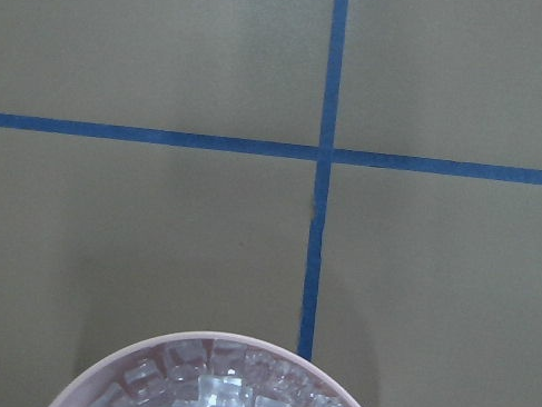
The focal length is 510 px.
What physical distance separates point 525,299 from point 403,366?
0.308 ft

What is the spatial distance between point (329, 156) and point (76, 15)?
211 millimetres

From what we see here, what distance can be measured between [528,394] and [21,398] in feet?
1.125

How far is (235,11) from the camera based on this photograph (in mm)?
365

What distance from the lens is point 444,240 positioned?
36.0 centimetres

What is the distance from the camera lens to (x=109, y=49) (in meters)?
0.362

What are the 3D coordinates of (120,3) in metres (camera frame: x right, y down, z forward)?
(-0.109, -0.145, 0.364)

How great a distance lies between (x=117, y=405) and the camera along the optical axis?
30.5 cm

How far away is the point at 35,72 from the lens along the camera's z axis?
1.184 feet

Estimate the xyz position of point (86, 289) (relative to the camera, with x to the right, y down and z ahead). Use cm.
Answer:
(-12.9, 6.0, 35.5)

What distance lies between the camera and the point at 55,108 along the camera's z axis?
0.360 meters

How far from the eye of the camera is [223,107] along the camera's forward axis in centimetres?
36.2

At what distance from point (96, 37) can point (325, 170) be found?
19.1 cm

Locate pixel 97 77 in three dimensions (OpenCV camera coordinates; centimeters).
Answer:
(-12.5, -9.1, 36.1)

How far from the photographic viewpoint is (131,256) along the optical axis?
1.168 feet

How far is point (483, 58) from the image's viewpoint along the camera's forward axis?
14.40 inches

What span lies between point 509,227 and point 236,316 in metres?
0.195

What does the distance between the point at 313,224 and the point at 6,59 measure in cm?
25.2
